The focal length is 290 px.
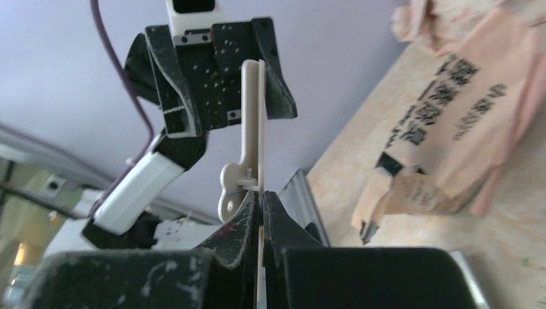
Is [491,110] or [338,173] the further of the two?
[338,173]

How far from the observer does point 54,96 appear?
67.4 cm

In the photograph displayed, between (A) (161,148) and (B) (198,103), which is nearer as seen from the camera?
(B) (198,103)

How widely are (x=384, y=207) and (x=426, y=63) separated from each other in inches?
15.23

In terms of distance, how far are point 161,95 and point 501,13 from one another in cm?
34.1

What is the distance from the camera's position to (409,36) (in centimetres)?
65.1

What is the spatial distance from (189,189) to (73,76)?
0.410 metres

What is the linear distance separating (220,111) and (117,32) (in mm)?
475

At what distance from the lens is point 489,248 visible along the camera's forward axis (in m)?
0.348

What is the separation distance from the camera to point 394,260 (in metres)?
0.033

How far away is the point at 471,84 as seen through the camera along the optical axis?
299mm

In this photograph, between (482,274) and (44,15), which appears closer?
(482,274)

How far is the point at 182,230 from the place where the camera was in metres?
0.526

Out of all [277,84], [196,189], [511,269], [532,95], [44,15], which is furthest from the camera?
[196,189]

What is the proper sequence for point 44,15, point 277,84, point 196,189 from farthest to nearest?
1. point 196,189
2. point 44,15
3. point 277,84

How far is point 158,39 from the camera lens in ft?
0.829

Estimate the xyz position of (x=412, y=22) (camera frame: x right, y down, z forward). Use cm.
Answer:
(27.5, -25.8, 56.2)

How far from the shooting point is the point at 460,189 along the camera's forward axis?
12.52 inches

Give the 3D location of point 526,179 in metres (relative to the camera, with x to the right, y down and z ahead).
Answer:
(0.309, 0.031, 0.346)

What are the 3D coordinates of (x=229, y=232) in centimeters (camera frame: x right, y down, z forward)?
(-1.4, 2.4, 9.0)

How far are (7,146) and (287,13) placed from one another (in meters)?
0.748

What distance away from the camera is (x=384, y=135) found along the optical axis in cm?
60.0

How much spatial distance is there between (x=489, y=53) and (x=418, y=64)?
334mm
